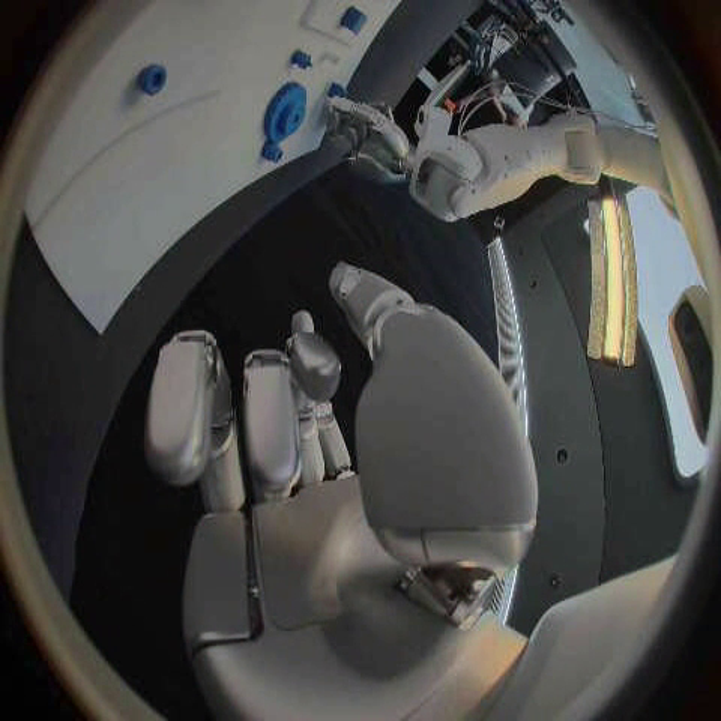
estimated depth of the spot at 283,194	0.322 meters
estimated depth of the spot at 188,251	0.177 meters
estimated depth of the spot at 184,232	0.147 meters
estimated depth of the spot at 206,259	0.223 meters
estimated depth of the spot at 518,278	1.750 meters
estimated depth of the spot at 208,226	0.186 meters
